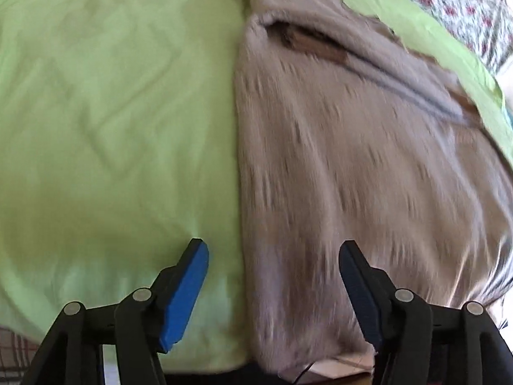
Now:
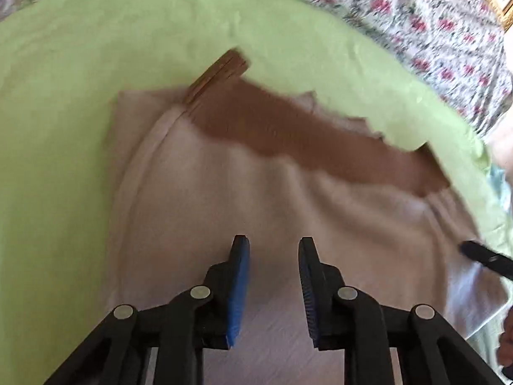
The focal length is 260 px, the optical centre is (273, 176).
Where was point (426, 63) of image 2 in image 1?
[430, 0]
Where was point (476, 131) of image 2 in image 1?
[487, 67]
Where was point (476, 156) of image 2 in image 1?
[489, 89]
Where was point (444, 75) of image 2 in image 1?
[448, 12]
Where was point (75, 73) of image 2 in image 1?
out of view
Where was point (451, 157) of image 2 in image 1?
[459, 72]
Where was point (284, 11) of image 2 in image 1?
out of view
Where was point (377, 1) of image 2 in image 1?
out of view
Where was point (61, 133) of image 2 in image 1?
out of view
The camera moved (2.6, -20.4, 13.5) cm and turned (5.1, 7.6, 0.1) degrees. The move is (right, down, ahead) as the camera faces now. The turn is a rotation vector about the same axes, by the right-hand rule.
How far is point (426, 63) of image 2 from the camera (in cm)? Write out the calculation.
In image 1: (430, 0)
Lens distortion: too large to triangulate
Estimated depth ≈ 49.4 cm
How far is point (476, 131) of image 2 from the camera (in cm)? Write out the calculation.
In image 1: (487, 67)
Lens distortion: too large to triangulate
Estimated depth ≈ 71.8 cm
